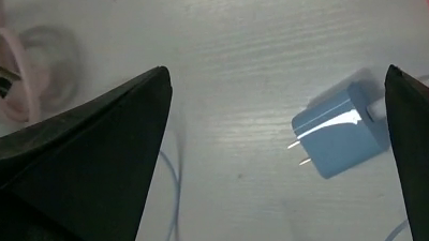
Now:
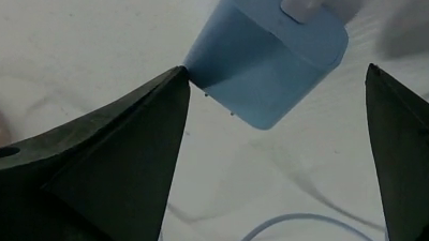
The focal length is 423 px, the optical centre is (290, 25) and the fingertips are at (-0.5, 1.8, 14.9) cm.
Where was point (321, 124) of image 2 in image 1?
[342, 202]
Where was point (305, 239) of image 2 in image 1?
out of view
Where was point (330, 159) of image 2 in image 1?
[334, 234]
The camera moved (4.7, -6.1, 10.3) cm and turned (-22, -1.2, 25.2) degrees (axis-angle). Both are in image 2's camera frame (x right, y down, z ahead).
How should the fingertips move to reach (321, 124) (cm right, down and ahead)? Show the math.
Match in image 1: (342, 202)
Lens distortion: small
Without the rotation = (342, 202) rotated by (22, 1.2, -25.2) degrees = (379, -2)
Disparity in y = -2 - 124 = -126 px
Pixels from centre = -2 - 25 = -27 px
Depth = (focal length * move down - pixels from centre * move ahead) / disparity = (423 * (-6.1) - (-27) * 10.3) / (-126) = (-2580.3 - (-278.1)) / (-126) = -2302.2 / (-126) = 18.3 cm
Right of the camera = (x - centre x) * depth / focal length = (321 - 290) * 18.3 / 423 = 1.3 cm
Down from the camera = (y - centre y) * depth / focal length = (124 - 25) * 18.3 / 423 = 4.3 cm
From the fingertips = (right, down, depth) - fingertips = (1.3, 4.3, 18.3) - (-0.5, 1.8, 14.9) = (1.8, 2.5, 3.4) cm
Between the fingers? no
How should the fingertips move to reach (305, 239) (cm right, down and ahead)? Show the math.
Match in image 1: out of view, so can't triangulate
Estimated depth ~ 25.0 cm
Right of the camera ~ 0.9 cm
Down from the camera ~ 12.8 cm
From the fingertips = (right, down, depth) - fingertips = (0.9, 12.8, 25.0) - (-0.5, 1.8, 14.9) = (1.4, 11.0, 10.1) cm
Between the fingers? no
